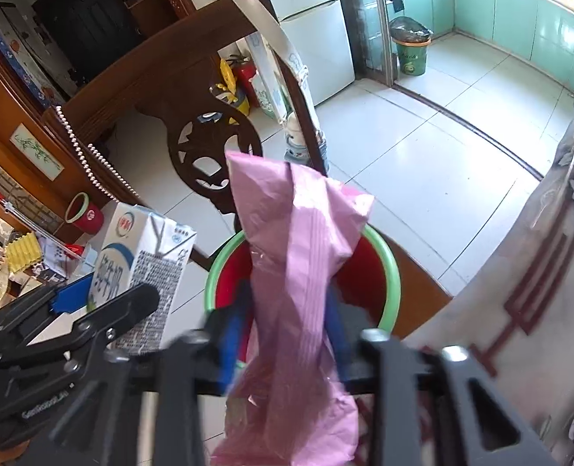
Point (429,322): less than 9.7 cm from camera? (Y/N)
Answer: N
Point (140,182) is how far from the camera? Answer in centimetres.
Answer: 170.1 cm
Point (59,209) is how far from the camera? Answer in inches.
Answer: 58.1 in
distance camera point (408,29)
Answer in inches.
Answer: 48.7 in
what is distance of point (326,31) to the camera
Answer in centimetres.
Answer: 117.1 cm
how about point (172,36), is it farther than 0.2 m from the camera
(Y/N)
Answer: Y
